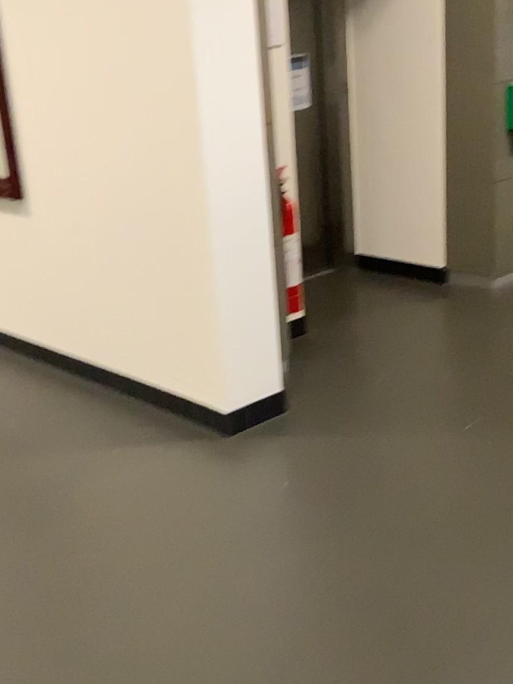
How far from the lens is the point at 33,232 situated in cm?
418

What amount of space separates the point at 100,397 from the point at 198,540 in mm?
1334

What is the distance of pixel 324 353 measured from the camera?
4.47 metres

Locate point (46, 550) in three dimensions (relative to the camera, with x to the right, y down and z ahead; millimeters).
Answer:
(-638, 632, 2919)

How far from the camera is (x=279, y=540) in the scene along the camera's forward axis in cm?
288

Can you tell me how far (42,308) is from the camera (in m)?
4.31

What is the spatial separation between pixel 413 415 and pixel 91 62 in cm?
182

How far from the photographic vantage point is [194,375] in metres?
3.56

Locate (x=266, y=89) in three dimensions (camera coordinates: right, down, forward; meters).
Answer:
(0.04, -1.15, 4.30)

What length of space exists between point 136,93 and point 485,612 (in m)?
2.09

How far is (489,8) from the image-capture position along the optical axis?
484cm

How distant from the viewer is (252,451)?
3501mm

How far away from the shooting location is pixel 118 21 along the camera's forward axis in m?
3.34

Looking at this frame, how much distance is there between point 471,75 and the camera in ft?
15.9

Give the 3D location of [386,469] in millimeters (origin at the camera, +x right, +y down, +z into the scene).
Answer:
(449, 438, 3294)
